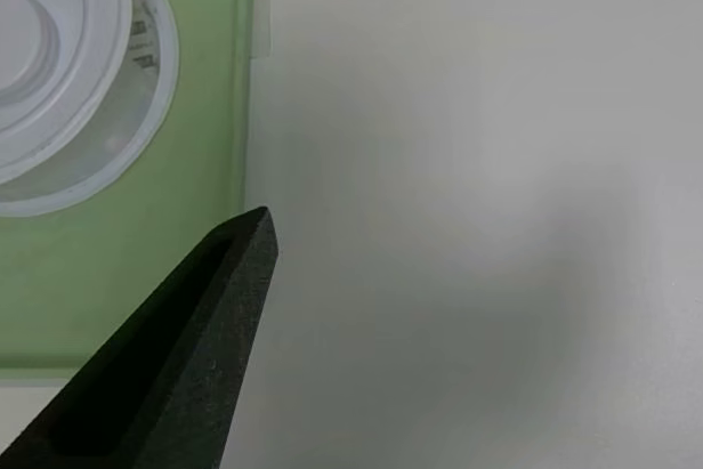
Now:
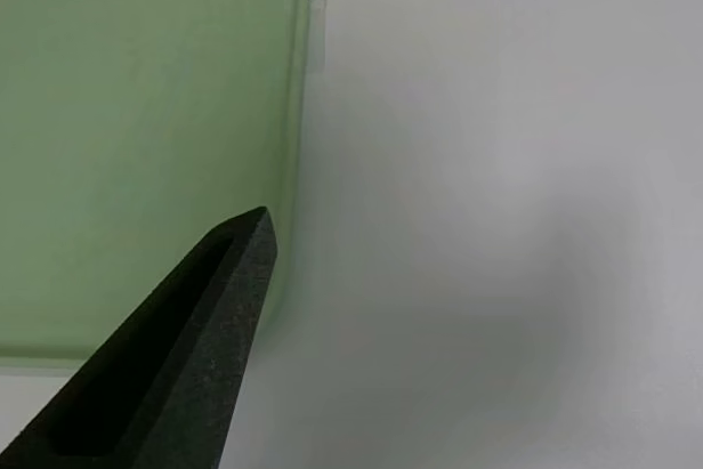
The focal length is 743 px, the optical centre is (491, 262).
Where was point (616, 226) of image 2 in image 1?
[580, 205]
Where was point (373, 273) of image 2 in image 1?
[329, 264]
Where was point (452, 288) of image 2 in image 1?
[412, 276]
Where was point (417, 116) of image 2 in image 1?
[369, 99]
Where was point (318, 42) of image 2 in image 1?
[264, 26]
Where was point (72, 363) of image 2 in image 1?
[20, 370]
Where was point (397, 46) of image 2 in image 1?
[346, 26]
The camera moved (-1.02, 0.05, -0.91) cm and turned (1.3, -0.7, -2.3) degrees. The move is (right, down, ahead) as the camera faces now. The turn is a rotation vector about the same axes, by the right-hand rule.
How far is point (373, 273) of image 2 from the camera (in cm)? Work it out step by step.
Match in image 1: (329, 264)
Lens distortion: small
Without the rotation = (329, 264) rotated by (-1.3, 0.7, 2.3) degrees = (338, 275)
Disparity in x = 338 − 373 = -35 px
Pixels from centre = 338 − 491 = -153 px
Depth = (focal length × move right − pixels from centre × move ahead) / disparity = (743 × (-1.02) − (-153) × (-0.91)) / (-35) = (-757.86 − 139.23) / (-35) = -897.09 / (-35) = 25.6 cm
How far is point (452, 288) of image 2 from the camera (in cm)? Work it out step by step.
Match in image 1: (412, 276)
Lens distortion: small
Without the rotation = (412, 276) rotated by (-1.3, 0.7, 2.3) degrees = (420, 290)
Disparity in x = 420 − 452 = -32 px
Pixels from centre = 420 − 491 = -71 px
Depth = (focal length × move right − pixels from centre × move ahead) / disparity = (743 × (-1.02) − (-71) × (-0.91)) / (-32) = (-757.86 − 64.61) / (-32) = -822.47 / (-32) = 25.7 cm
